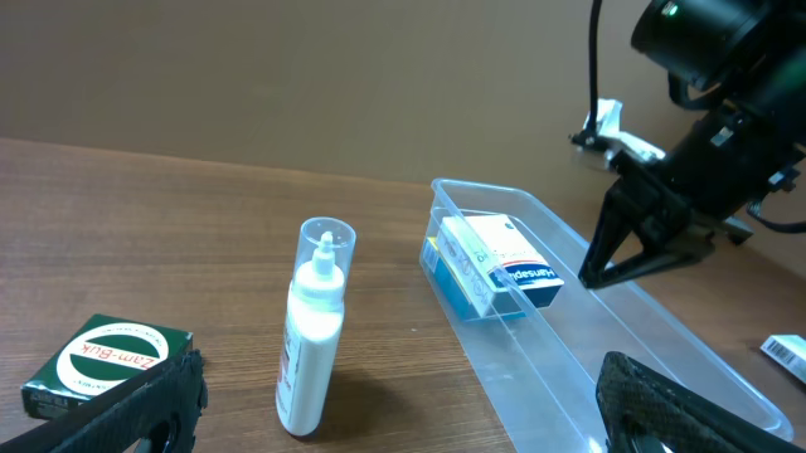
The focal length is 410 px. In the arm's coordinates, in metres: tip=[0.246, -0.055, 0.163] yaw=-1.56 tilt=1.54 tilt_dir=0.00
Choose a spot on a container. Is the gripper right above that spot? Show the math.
Container: pixel (535, 352)
Spot straight below the gripper: below the picture
Gap right in the picture ≈ 0.116 m
Gap up in the picture ≈ 0.132 m
Picture right, in the arm's axes = (cos(yaw), sin(yaw)) = (cos(-1.56), sin(-1.56)) = (0.011, -1.000)
Picture up, in the arm's axes = (-sin(yaw), cos(yaw)) = (1.000, 0.011)
Move = gap right · picture right + gap up · picture up = 0.116 · (0.011, -1.000) + 0.132 · (1.000, 0.011) = (0.133, -0.115) m
New position = tip + move = (0.246, -0.055) + (0.133, -0.115) = (0.379, -0.170) m
Length of the move = √(0.133² + (-0.115)²) = 0.176 m
Lined up (within 0.02 m)? 0.176 ≥ 0.02, so no
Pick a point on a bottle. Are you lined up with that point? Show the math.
Bottle: pixel (315, 310)
Spot straight below the gripper: below the picture
Gap right in the picture ≈ -0.029 m
Gap up in the picture ≈ 0.100 m
Picture right, in the arm's axes = (cos(yaw), sin(yaw)) = (cos(-1.56), sin(-1.56)) = (0.011, -1.000)
Picture up, in the arm's axes = (-sin(yaw), cos(yaw)) = (1.000, 0.011)
Move = gap right · picture right + gap up · picture up = -0.029 · (0.011, -1.000) + 0.100 · (1.000, 0.011) = (0.100, 0.030) m
New position = tip + move = (0.246, -0.055) + (0.100, 0.030) = (0.346, -0.025) m
Length of the move = √(0.100² + 0.030²) = 0.104 m
Lined up (within 0.02 m)? 0.104 ≥ 0.02, so no
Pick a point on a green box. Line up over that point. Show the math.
Green box: pixel (116, 346)
Spot straight below the gripper: below the picture
Gap right in the picture ≈ -0.146 m
Gap up in the picture ≈ 0.119 m
Picture right, in the arm's axes = (cos(yaw), sin(yaw)) = (cos(-1.56), sin(-1.56)) = (0.011, -1.000)
Picture up, in the arm's axes = (-sin(yaw), cos(yaw)) = (1.000, 0.011)
Move = gap right · picture right + gap up · picture up = -0.146 · (0.011, -1.000) + 0.119 · (1.000, 0.011) = (0.117, 0.147) m
New position = tip + move = (0.246, -0.055) + (0.117, 0.147) = (0.363, 0.092) m
Length of the move = √(0.117² + 0.147²) = 0.188 m
Lined up already (within 0.02 m)? 0.188 ≥ 0.02, so no
